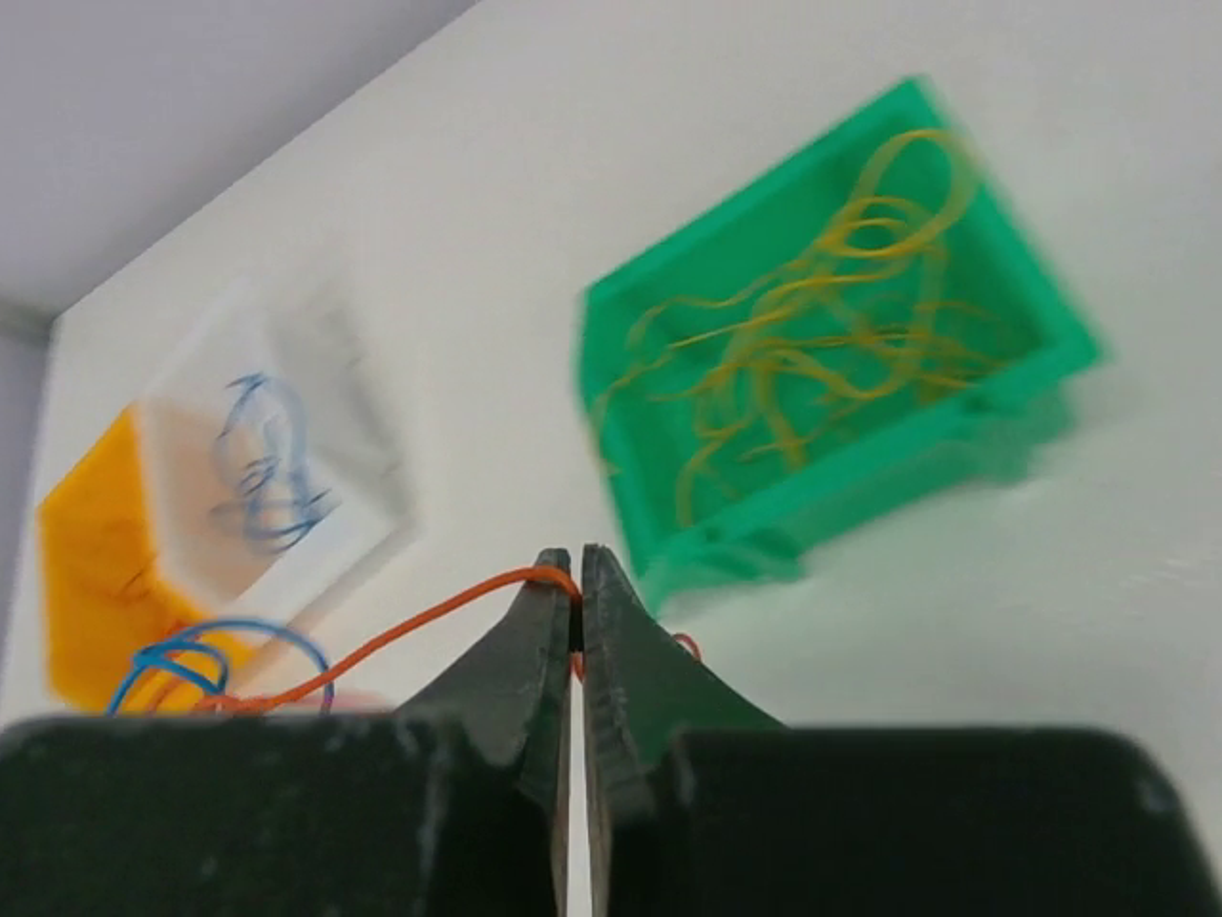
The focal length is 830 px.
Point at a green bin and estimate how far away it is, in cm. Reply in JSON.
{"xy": [865, 469], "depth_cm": 24.6}
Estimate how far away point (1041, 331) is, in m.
0.230
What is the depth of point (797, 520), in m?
0.292
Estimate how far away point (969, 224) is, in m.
0.250
